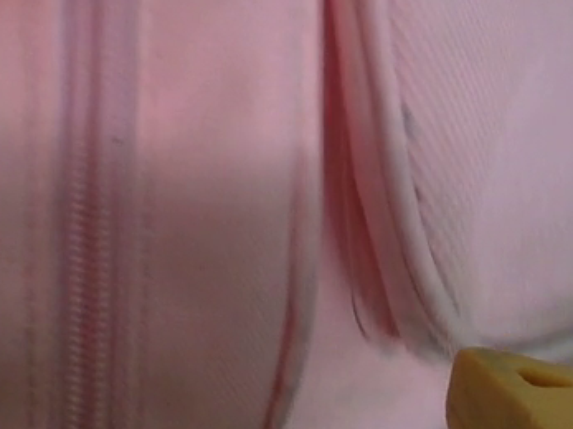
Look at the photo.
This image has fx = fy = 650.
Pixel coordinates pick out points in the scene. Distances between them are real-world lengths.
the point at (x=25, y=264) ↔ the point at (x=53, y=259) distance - 0.4 centimetres.
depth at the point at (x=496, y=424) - 8.7 centimetres.
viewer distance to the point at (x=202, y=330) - 10.7 centimetres.
